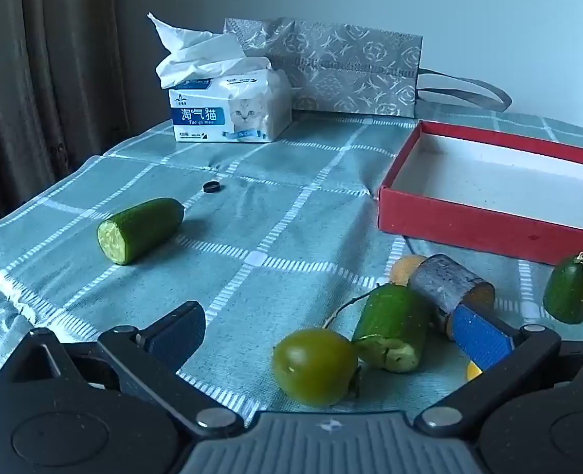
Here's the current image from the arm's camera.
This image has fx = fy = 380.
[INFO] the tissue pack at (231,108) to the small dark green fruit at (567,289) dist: 0.372 m
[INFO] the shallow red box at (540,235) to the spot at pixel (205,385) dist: 0.216 m
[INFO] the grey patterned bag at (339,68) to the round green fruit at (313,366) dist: 0.445 m
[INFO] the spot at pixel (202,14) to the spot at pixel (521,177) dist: 0.820 m
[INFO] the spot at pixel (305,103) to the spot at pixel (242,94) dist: 0.124 m
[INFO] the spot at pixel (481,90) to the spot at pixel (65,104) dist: 0.887 m
